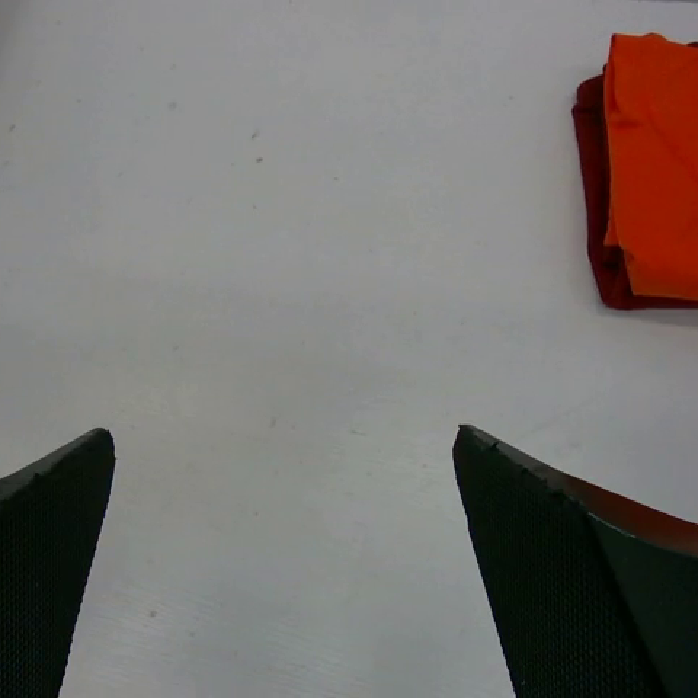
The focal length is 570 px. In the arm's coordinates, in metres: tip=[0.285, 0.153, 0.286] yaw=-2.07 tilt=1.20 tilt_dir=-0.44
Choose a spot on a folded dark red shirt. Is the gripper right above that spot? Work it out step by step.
Folded dark red shirt: at (591, 191)
Where the gripper would land: (350, 503)
Error right in the image ≈ 0.194 m
Error up in the image ≈ 0.231 m
Image right, in the arm's axes = (cos(yaw), sin(yaw)) = (cos(-2.07), sin(-2.07)) = (-0.479, -0.878)
Image up, in the arm's axes = (-sin(yaw), cos(yaw)) = (0.878, -0.479)
Move = error right · image right + error up · image up = 0.194 · (-0.479, -0.878) + 0.231 · (0.878, -0.479) = (0.110, -0.281) m
Target = tip + move = (0.285, 0.153) + (0.110, -0.281) = (0.395, -0.128) m
Distance to move = √(0.110² + (-0.281)²) = 0.302 m
Lined up (within 0.02 m)? 0.302 ≥ 0.02, so no
